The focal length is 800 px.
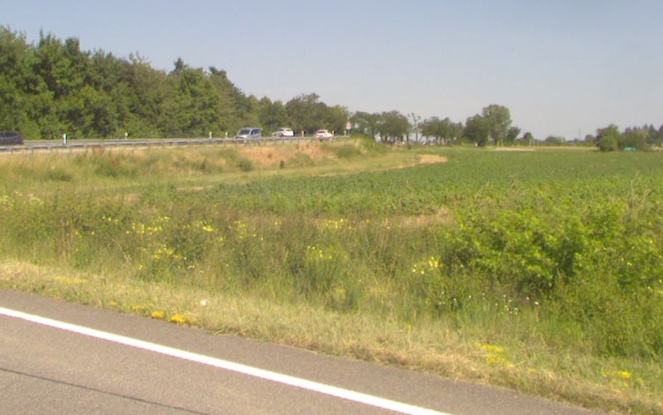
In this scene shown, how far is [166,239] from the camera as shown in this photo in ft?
39.9

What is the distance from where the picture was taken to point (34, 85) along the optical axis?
222 feet

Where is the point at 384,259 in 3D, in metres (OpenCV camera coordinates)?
(0.61, 0.59, 10.06)

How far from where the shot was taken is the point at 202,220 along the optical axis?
42.0ft

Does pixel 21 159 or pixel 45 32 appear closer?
pixel 21 159

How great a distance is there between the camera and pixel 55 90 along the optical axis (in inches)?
2851

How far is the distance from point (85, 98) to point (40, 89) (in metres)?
4.34

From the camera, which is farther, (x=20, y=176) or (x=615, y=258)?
(x=20, y=176)

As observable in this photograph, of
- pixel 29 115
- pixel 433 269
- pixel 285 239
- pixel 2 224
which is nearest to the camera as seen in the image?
pixel 433 269

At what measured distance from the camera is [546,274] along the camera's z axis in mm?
8297

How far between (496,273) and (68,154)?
4565 cm

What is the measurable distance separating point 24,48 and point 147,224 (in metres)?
68.6

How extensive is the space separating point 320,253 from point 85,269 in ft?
12.1

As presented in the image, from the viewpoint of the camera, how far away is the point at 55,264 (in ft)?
37.6

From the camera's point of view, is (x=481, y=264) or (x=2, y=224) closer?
(x=481, y=264)

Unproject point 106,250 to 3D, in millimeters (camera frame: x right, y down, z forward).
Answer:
(-3340, 613, 11624)

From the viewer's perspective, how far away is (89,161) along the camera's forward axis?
1907 inches

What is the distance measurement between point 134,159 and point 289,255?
148 ft

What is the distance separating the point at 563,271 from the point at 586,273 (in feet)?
0.72

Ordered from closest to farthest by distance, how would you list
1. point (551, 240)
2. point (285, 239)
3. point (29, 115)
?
point (551, 240)
point (285, 239)
point (29, 115)

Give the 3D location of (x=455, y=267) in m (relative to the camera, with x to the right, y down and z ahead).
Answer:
(1.44, 0.66, 9.85)

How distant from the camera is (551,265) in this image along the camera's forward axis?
27.9 feet

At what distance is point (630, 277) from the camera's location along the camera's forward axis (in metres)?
8.70
